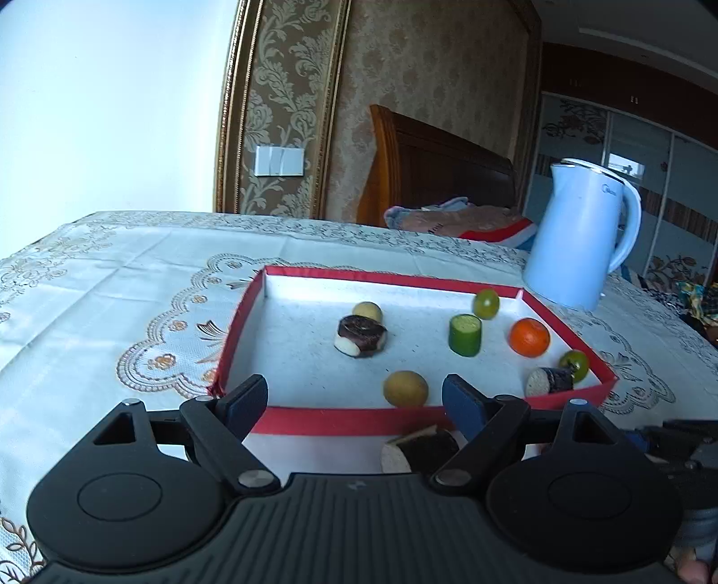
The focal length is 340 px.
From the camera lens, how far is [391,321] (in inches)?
13.34

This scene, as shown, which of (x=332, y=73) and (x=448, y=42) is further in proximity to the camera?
(x=448, y=42)

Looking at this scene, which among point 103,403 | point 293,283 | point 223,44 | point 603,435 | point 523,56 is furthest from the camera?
point 523,56

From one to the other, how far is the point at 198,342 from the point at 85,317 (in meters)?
0.136

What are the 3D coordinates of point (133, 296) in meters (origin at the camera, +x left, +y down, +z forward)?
(0.238, -0.003, 0.305)

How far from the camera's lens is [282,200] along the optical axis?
1.024 metres

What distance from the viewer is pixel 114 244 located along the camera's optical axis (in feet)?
1.409

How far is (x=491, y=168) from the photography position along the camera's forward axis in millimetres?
2091

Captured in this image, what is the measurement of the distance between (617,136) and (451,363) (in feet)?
12.726

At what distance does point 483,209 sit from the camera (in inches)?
66.91

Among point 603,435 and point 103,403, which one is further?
point 103,403

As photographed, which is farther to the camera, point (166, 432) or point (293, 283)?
point (293, 283)

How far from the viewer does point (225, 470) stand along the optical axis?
6.1 cm

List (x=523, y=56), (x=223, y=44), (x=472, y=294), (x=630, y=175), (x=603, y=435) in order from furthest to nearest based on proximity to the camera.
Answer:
(x=630, y=175) → (x=523, y=56) → (x=223, y=44) → (x=472, y=294) → (x=603, y=435)

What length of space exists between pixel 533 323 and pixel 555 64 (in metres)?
4.029

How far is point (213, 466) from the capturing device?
0.216 feet

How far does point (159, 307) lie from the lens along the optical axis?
0.298 m

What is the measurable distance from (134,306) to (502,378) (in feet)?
1.186

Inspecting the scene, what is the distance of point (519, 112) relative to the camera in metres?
2.324

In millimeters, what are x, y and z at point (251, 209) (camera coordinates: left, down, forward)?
(312, -270, 955)

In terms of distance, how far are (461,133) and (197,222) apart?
1754 mm

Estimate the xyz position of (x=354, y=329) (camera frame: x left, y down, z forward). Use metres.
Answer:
(0.001, 0.025, 0.273)

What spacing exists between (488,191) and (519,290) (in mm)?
1970
